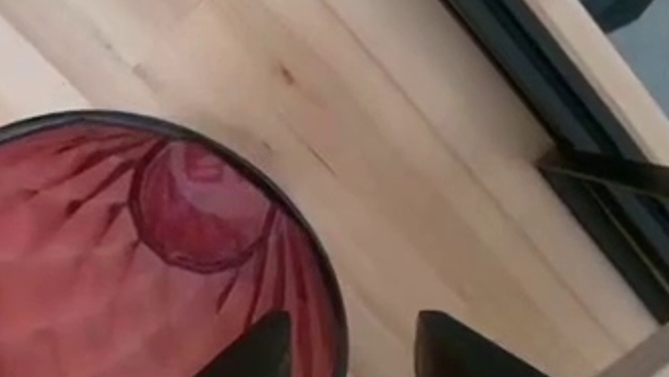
Not the pixel distance, the real one: how far is pixel x=140, y=9 from pixel x=333, y=226? No need to be exact. Reply in plain English.
About 5 in.
Depth to pixel x=271, y=150, please. No need to be exact. Reply in plain English.
About 11 in.
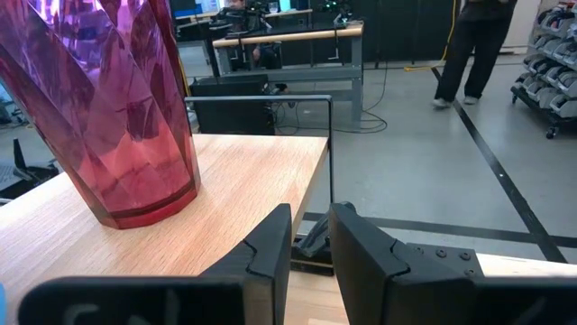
Not the pixel distance, the real one: how far is pixel x=554, y=70 from pixel x=104, y=262? No need to be exact. Reply in plain English.
About 124 in.
Depth to pixel x=291, y=47, please. No need to be exact. Reply in plain English.
About 108 in.
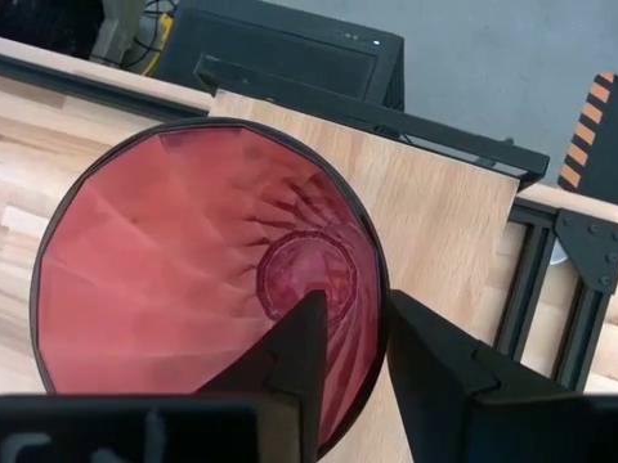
Not the pixel distance, the real one: how far is pixel x=578, y=66 from pixel x=389, y=122? No need to be exact. Reply in plain English.
About 51 in.
Depth to pixel x=290, y=68, please. No need to be exact. Reply in plain English.
About 31 in.
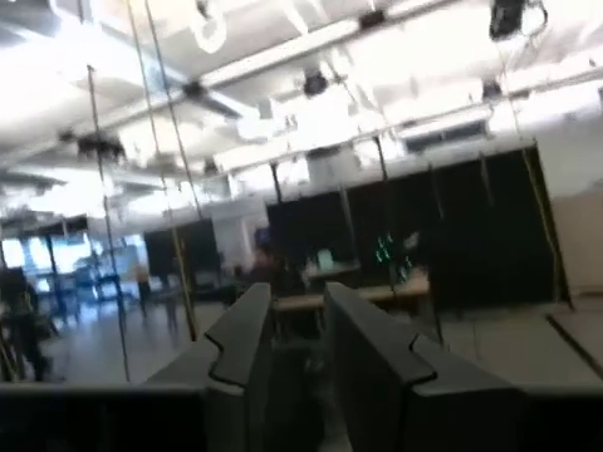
Not the pixel distance, the real one: how far is pixel x=505, y=201 from pixel x=94, y=188? No need to be exact. Reply in plain English.
About 169 in.
Depth to pixel x=11, y=337, please. No need to be exact. Reply in plain English.
About 159 in.
